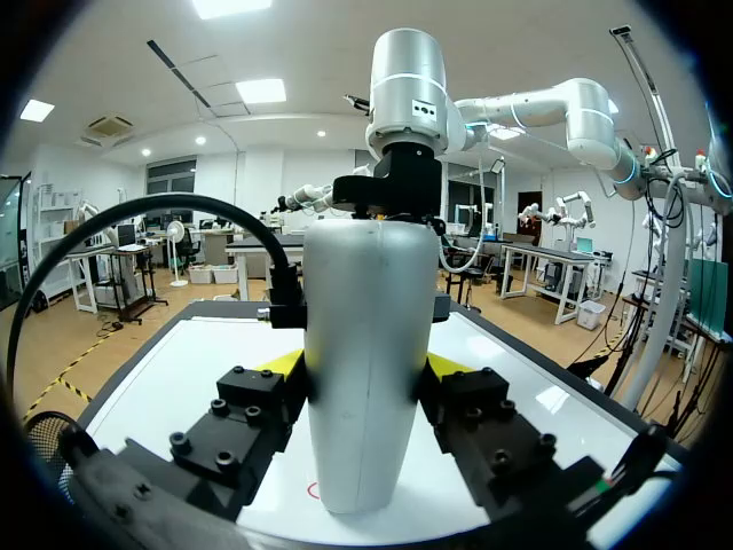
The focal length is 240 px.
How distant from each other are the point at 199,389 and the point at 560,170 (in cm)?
651.6

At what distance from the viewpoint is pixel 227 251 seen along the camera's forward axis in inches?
53.88

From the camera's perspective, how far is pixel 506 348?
0.344 m

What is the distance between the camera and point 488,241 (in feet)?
12.048

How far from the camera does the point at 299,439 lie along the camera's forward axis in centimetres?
17.5

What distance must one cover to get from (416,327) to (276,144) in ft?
17.339

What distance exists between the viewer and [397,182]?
0.734 ft

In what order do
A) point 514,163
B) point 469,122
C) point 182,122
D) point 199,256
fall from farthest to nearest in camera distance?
1. point 514,163
2. point 199,256
3. point 182,122
4. point 469,122

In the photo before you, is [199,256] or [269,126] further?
[199,256]

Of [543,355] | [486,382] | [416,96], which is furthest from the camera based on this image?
[543,355]

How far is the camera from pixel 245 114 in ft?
9.264

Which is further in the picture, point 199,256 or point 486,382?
point 199,256

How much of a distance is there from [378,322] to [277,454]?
179mm

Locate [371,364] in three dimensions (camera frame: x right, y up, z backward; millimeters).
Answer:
(2, -35, -83)

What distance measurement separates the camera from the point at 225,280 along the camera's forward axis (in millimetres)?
3172

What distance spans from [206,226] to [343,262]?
4.823 metres

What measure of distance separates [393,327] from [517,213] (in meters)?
6.867

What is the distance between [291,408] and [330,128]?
4.365m

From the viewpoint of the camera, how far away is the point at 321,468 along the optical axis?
0.321ft

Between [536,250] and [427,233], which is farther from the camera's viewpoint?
[536,250]

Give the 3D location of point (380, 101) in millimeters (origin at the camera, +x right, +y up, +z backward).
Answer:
(16, 188, -226)

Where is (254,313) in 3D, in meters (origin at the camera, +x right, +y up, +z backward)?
(-0.232, -0.094, -0.461)

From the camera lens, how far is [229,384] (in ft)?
0.226
